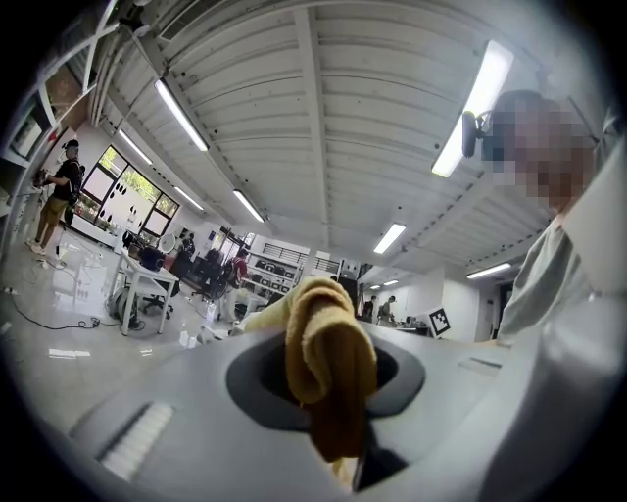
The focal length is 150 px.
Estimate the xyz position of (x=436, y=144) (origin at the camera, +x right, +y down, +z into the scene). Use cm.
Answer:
(125.4, -109.3, 109.7)

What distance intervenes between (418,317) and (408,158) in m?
1.843

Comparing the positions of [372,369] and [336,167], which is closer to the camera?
[372,369]

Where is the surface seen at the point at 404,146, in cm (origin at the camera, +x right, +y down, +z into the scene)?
(95.9, -112.5, 129.4)

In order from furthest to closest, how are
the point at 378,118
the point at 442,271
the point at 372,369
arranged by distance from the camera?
the point at 442,271, the point at 378,118, the point at 372,369

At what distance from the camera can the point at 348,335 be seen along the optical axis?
68mm

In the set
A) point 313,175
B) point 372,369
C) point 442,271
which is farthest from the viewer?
point 442,271

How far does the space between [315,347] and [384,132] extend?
187.7 cm

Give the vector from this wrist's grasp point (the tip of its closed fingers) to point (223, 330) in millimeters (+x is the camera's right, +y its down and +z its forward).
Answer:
(-1042, 864, 1236)

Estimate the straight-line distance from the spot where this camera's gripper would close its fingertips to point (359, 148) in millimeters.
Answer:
1953

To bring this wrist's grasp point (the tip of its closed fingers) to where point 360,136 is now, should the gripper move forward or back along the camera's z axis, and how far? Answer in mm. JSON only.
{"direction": "forward", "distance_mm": 1274}

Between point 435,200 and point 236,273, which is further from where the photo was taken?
point 236,273

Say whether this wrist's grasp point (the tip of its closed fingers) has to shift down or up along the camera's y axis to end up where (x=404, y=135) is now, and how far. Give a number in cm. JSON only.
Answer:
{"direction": "up", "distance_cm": 123.2}

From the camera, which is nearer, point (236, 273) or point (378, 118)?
point (378, 118)

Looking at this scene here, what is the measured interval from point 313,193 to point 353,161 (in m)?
1.038

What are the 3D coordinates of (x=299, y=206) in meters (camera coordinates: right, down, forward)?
(-0.394, -0.928, 3.166)

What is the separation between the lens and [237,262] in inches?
110.96

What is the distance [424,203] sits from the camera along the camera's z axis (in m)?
1.920

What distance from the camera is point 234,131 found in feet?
5.410

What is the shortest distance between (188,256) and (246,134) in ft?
7.289

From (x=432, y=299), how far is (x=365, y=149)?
404.9cm

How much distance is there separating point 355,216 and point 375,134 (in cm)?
168.9

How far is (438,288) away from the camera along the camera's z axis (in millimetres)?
3177

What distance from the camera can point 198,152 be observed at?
2123 mm

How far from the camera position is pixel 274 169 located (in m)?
2.255

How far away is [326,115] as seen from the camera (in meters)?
1.248

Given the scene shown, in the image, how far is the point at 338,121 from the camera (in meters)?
1.282
